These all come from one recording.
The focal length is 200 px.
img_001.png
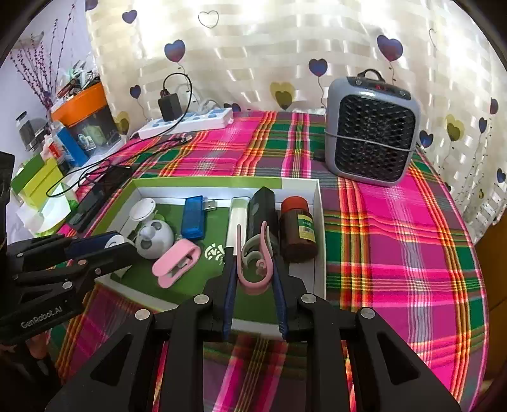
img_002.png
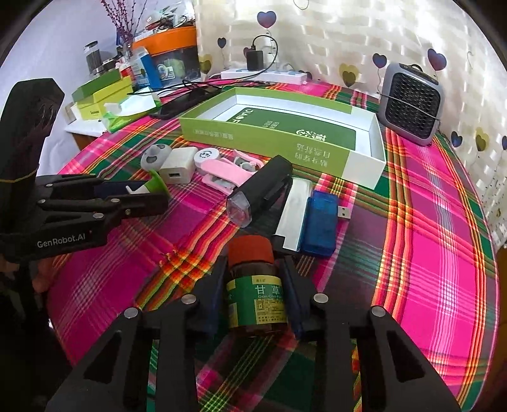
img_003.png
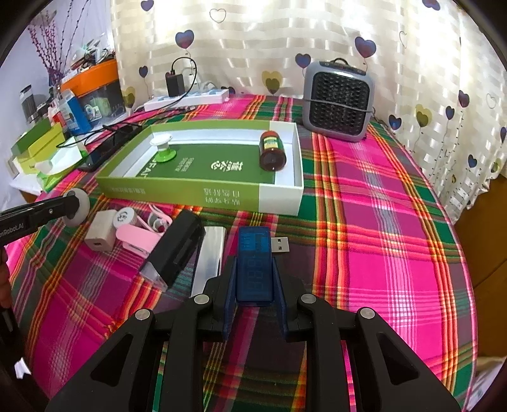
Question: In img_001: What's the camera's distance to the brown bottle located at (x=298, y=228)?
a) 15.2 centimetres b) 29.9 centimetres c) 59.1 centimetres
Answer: a

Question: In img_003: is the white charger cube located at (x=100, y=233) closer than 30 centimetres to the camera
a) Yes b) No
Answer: a

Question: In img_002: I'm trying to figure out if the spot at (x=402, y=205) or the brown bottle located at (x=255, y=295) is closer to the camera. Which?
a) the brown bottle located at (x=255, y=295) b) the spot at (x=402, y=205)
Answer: a

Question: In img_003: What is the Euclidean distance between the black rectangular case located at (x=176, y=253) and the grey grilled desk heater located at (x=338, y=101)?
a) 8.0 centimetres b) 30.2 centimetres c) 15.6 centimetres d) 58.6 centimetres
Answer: b

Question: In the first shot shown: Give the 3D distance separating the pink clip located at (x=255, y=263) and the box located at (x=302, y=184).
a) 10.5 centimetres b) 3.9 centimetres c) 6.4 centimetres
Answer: a

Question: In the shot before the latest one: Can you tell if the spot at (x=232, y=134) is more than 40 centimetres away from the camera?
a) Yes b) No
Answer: b

